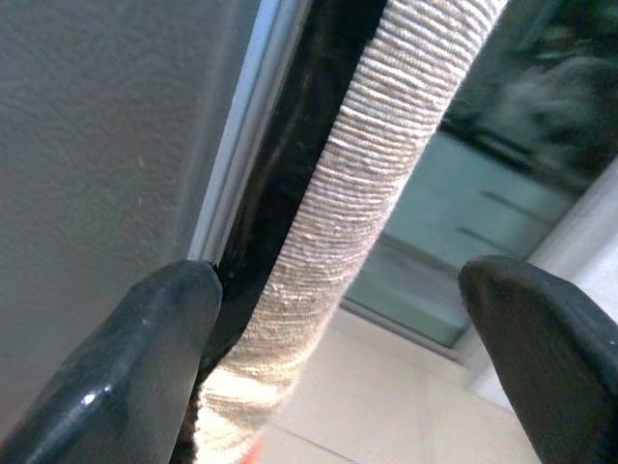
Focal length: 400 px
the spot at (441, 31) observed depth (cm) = 7
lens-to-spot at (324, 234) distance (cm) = 9
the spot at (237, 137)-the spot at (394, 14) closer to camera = spot at (394, 14)
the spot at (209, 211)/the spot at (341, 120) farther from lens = spot at (209, 211)
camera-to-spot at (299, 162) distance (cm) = 8
